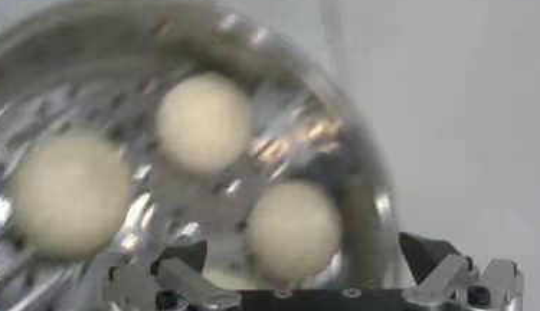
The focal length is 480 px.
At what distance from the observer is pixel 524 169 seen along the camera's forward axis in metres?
0.452

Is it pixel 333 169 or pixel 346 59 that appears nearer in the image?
pixel 333 169

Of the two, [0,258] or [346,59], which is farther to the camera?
[346,59]

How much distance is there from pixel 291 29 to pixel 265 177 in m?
0.393

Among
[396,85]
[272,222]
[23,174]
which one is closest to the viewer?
[23,174]

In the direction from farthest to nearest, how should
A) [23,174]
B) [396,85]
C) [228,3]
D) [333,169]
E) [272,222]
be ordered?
1. [228,3]
2. [396,85]
3. [333,169]
4. [272,222]
5. [23,174]

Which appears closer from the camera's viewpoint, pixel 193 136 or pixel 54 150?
pixel 54 150

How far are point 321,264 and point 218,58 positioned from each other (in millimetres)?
184

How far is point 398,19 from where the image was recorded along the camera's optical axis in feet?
2.097

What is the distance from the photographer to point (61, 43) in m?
0.321

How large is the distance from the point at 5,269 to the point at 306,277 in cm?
19.1

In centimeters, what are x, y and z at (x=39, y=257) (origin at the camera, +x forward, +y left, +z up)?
(29.7, 14.2, -6.2)

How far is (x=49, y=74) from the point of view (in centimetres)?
34.5

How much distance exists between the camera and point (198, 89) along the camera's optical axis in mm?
349

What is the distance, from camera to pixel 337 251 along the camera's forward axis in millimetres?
359

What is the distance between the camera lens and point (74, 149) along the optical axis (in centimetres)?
28.7

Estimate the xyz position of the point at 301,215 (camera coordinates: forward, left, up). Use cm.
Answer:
(33.2, -2.2, -4.1)

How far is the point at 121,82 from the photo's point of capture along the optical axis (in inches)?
14.93

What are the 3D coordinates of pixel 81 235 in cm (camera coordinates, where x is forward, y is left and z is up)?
(28.2, 11.0, -4.6)

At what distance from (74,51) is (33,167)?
10.2 cm

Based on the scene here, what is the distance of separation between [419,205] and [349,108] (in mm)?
239

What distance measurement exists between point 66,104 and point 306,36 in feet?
1.473

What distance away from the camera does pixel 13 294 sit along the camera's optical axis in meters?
0.283
